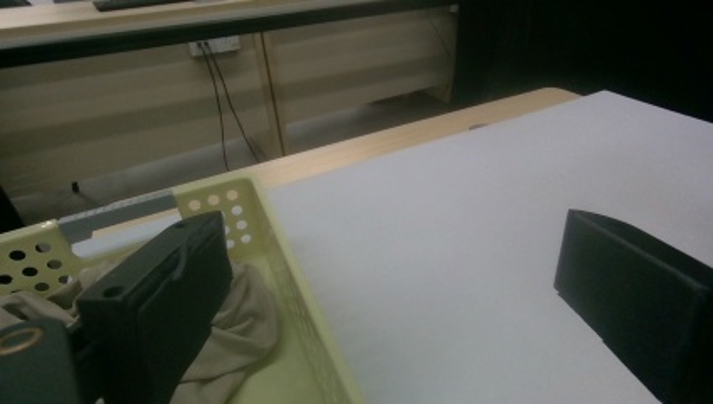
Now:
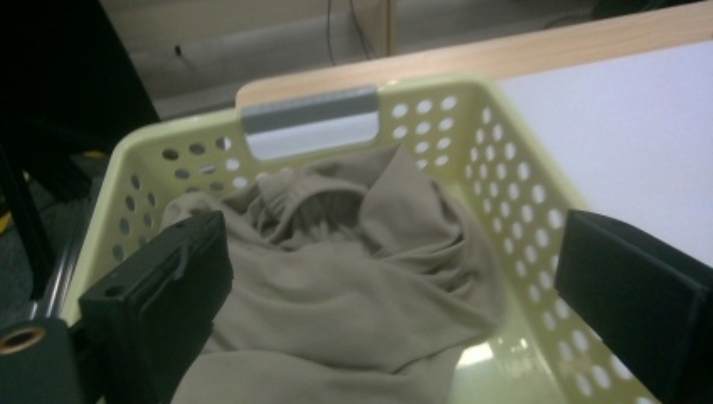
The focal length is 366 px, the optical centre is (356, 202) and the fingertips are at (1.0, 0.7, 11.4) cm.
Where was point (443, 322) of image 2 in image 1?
[219, 353]
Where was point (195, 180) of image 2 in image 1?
[19, 283]
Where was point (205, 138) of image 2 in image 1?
[25, 245]
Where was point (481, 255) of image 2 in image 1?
[259, 300]
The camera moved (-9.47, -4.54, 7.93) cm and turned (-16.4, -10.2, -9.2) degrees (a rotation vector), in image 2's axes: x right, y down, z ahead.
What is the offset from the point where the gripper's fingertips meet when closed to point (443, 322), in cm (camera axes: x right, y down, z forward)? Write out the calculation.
Same point in image 1: (219, 353)
Lens distortion: small
Without the rotation = (219, 353) rotated by (16.4, 10.2, 9.2) degrees = (284, 221)
Disparity in x = 284 − 443 = -159 px
Pixels from centre = 284 − 356 = -72 px
Depth = (focal length × move right − pixels from centre × move ahead) ÷ disparity = (366 × (-9.47) − (-72) × 7.93) ÷ (-159) = (-3466.02 − (-570.96)) ÷ (-159) = -2895.06 ÷ (-159) = 18.2 cm
Right of the camera = (x − centre x) × depth ÷ focal length = (443 − 356) × 18.2 ÷ 366 = 4.3 cm
Down from the camera = (y − centre y) × depth ÷ focal length = (322 − 202) × 18.2 ÷ 366 = 6.0 cm
Offset = (right, down, depth) − fingertips = (4.3, 6.0, 18.2) − (1.0, 0.7, 11.4) = (3.3, 5.3, 6.8) cm
Between the fingers? no
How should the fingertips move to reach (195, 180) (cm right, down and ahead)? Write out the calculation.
Same point in image 1: (19, 283)
Lens distortion: small
Without the rotation = (19, 283) rotated by (16.4, 10.2, 9.2) degrees = (124, 131)
Disparity in x = 124 − 195 = -71 px
Pixels from centre = 124 − 356 = -232 px
Depth = (focal length × move right − pixels from centre × move ahead) ÷ disparity = (366 × (-9.47) − (-232) × 7.93) ÷ (-71) = (-3466.02 − (-1839.76)) ÷ (-71) = -1626.26 ÷ (-71) = 22.9 cm
Right of the camera = (x − centre x) × depth ÷ focal length = (195 − 356) × 22.9 ÷ 366 = -10.1 cm
Down from the camera = (y − centre y) × depth ÷ focal length = (180 − 202) × 22.9 ÷ 366 = -1.4 cm
Offset = (right, down, depth) − fingertips = (-10.1, -1.4, 22.9) − (1.0, 0.7, 11.4) = (-11.1, -2.1, 11.5) cm
Between the fingers? no
